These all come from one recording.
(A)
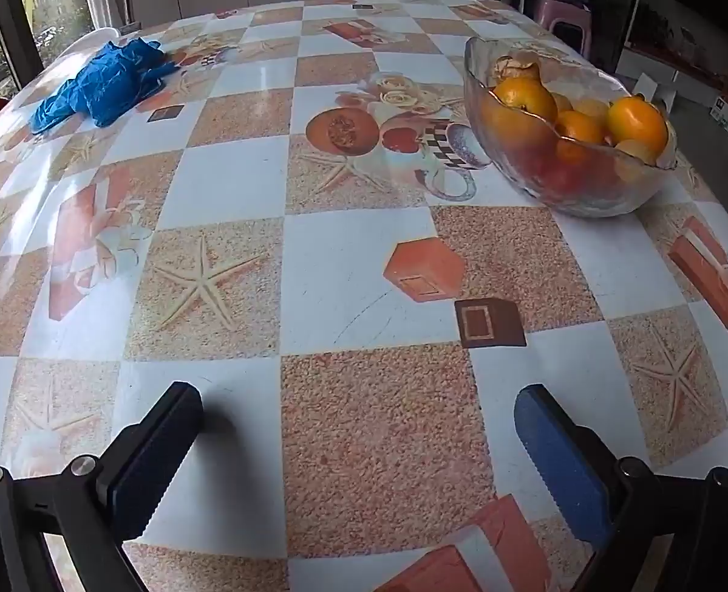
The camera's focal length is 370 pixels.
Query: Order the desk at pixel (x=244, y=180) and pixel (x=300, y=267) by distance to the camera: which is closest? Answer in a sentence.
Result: Comparing the desk at pixel (x=244, y=180) with pixel (x=300, y=267), the nearer to the camera is pixel (x=300, y=267).
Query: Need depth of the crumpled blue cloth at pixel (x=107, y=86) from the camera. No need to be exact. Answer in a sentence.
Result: The crumpled blue cloth at pixel (x=107, y=86) has a depth from the camera of 223 millimetres.
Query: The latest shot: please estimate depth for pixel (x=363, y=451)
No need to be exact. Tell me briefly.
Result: Looking through the camera, pixel (x=363, y=451) is about 101 millimetres away.
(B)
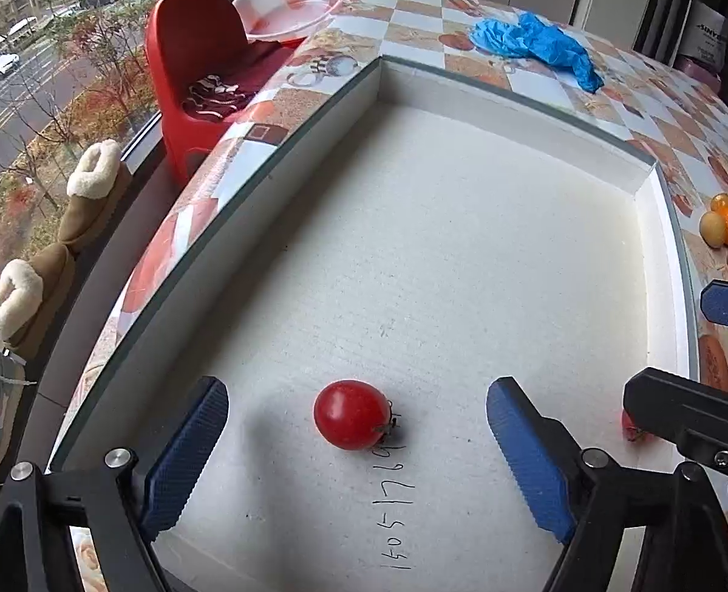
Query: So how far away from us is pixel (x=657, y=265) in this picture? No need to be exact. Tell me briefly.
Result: The range from the camera to pixel (x=657, y=265) is 164 millimetres.
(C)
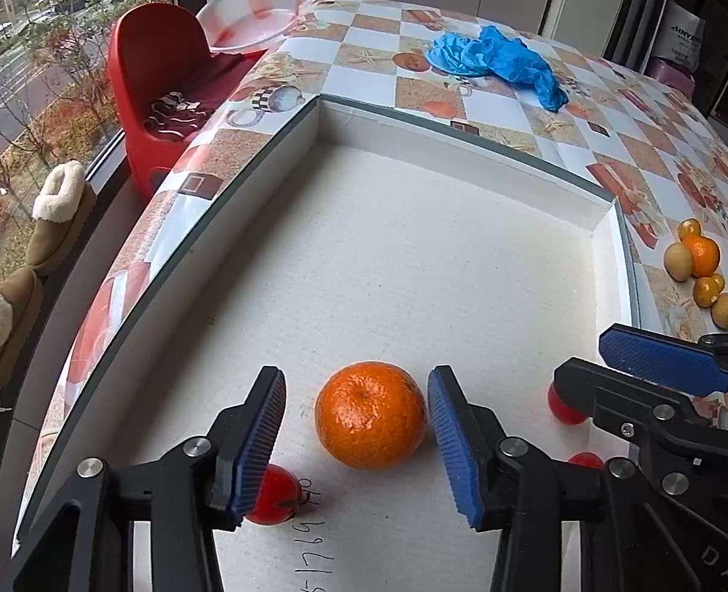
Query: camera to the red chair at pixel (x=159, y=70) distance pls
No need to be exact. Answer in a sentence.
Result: The camera is separated from the red chair at pixel (x=159, y=70) by 640 millimetres.
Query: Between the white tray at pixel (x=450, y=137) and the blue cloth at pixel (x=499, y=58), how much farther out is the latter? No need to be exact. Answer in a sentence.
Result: The front-to-back separation from the white tray at pixel (x=450, y=137) back to the blue cloth at pixel (x=499, y=58) is 111 millimetres.
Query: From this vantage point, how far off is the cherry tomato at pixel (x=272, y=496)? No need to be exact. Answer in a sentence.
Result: The distance from the camera to the cherry tomato at pixel (x=272, y=496) is 108 millimetres.
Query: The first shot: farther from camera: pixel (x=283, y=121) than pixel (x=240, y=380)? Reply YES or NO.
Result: YES.
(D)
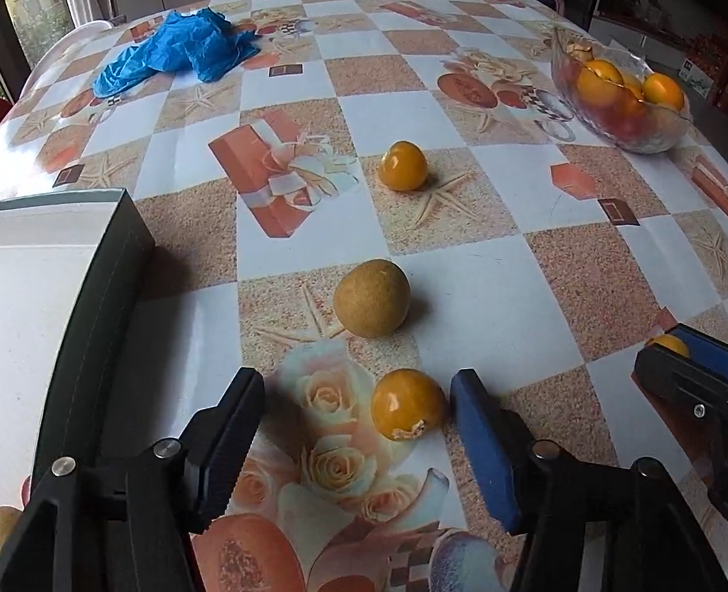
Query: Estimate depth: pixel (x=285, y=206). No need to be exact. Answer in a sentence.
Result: Judging by eye, pixel (x=285, y=206) is 167 millimetres from the camera.
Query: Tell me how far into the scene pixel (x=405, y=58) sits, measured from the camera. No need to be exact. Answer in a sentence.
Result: The estimated depth of pixel (x=405, y=58) from the camera is 255 millimetres.
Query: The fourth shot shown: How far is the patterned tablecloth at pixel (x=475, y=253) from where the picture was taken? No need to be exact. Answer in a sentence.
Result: The patterned tablecloth at pixel (x=475, y=253) sits 156 millimetres from the camera.
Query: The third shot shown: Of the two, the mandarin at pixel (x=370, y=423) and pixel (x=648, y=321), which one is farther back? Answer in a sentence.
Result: When the mandarin at pixel (x=370, y=423) and pixel (x=648, y=321) are compared by camera distance, the farther is pixel (x=648, y=321).
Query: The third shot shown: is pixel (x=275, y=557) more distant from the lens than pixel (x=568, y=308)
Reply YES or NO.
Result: NO.
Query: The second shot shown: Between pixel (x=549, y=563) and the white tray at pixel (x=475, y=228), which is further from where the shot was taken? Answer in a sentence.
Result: In terms of distance to the camera, between the white tray at pixel (x=475, y=228) and pixel (x=549, y=563) the larger belongs to the white tray at pixel (x=475, y=228).
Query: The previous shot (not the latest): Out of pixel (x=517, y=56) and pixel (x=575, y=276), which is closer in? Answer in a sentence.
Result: Between pixel (x=575, y=276) and pixel (x=517, y=56), the nearer to the camera turns out to be pixel (x=575, y=276).
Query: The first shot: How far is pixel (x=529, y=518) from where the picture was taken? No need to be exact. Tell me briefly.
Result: The depth at pixel (x=529, y=518) is 87 millimetres.
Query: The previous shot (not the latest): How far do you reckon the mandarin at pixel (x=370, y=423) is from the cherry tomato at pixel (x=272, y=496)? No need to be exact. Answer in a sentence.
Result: The distance separating the mandarin at pixel (x=370, y=423) and the cherry tomato at pixel (x=272, y=496) is roughly 41 millimetres.
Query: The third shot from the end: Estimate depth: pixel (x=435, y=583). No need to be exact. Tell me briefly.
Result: The camera is separated from pixel (x=435, y=583) by 100 millimetres.
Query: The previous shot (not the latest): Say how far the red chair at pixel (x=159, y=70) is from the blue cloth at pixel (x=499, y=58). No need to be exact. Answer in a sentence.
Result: Measured in 3D, the distance from the red chair at pixel (x=159, y=70) to the blue cloth at pixel (x=499, y=58) is 730 millimetres.
